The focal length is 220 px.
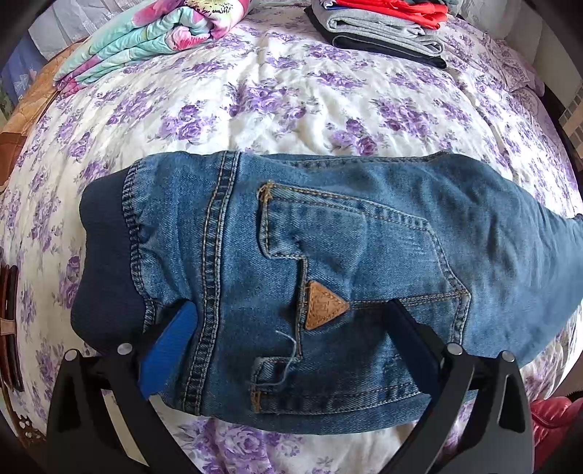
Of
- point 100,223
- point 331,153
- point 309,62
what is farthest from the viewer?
point 309,62

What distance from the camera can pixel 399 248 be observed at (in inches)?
4.19

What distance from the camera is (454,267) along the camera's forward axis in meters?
0.106

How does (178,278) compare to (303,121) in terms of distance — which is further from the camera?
(303,121)

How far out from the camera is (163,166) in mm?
90

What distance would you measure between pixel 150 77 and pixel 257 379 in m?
0.344

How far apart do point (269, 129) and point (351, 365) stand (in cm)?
17.4

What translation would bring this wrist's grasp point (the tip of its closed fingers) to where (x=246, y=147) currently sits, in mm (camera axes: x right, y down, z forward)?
(-33, -105, 29)

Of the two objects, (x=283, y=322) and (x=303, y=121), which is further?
(x=303, y=121)

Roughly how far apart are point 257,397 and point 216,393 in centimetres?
1.9

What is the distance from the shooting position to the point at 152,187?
8.7 cm

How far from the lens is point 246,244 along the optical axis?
3.88 inches

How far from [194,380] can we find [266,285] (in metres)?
0.059

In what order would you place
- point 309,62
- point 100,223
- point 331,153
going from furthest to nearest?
point 309,62
point 331,153
point 100,223

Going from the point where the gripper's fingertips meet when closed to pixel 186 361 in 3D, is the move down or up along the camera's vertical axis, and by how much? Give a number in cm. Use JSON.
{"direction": "down", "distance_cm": 2.3}

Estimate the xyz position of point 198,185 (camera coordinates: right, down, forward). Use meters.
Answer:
(-0.043, -0.025, 0.097)

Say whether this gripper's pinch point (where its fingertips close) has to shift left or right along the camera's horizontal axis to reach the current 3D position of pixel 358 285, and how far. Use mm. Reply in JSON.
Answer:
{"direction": "right", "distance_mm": 33}

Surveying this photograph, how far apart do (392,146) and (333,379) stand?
18.1cm

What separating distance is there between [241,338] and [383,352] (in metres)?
0.067

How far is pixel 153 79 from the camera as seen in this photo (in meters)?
0.192

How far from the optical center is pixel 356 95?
19.3 centimetres

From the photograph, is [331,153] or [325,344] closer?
[325,344]

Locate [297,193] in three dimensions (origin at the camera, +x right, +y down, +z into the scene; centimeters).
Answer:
(0.4, -2.2, 10.5)

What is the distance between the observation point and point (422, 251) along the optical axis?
108 mm

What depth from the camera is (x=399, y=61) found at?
24.6cm

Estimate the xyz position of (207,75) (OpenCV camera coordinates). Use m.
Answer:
(-0.088, -0.175, 0.181)

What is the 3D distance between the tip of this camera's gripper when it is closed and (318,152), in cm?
10.8
